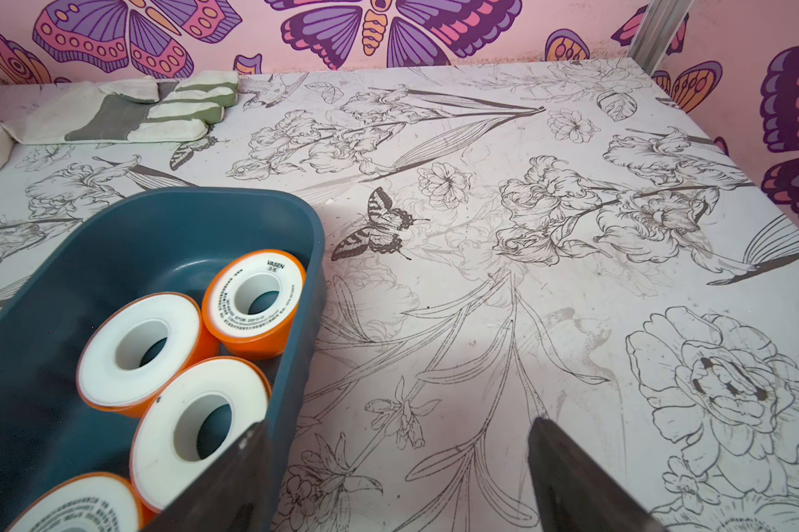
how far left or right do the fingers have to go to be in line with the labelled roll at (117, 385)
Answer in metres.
Probably 0.163m to the left.
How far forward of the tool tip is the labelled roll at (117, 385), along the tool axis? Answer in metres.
0.067m along the approach axis.
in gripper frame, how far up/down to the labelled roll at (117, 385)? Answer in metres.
It's 0.052m down.
